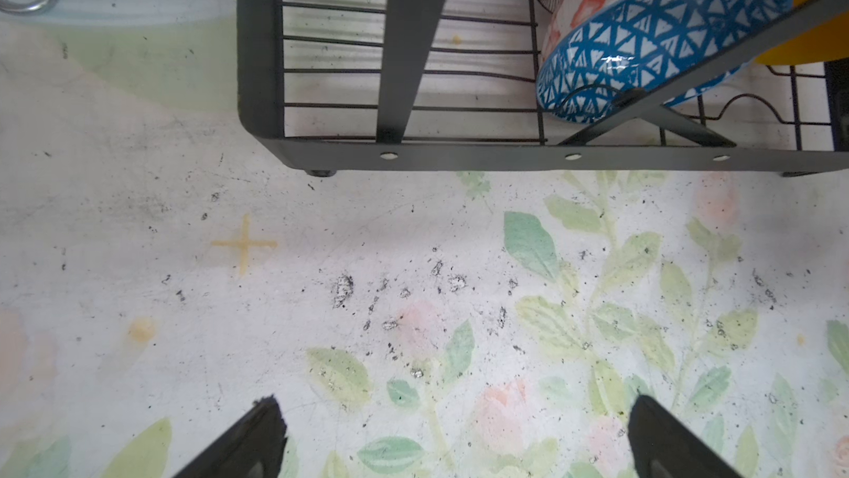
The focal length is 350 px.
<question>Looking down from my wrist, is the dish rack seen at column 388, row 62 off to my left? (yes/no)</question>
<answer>yes</answer>
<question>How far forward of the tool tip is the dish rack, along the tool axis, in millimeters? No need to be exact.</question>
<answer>43 millimeters</answer>
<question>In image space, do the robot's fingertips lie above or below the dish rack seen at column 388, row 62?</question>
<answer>below</answer>
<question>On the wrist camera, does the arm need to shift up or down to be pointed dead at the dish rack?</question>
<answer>up</answer>
